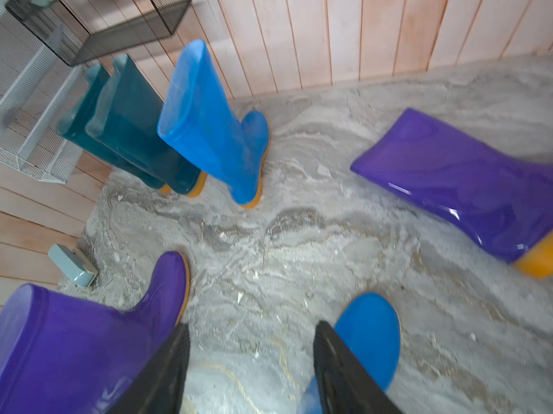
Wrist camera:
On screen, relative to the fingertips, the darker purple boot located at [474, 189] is higher.
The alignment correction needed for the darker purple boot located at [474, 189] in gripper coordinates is 321 millimetres to the right and 46 millimetres down.
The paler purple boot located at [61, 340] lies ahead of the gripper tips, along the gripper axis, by 111 millimetres.
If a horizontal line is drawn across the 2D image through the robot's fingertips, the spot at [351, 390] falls below it.
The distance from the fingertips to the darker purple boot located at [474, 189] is 410 millimetres.
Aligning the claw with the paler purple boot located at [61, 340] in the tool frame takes 225 millimetres to the left and 166 millimetres down.
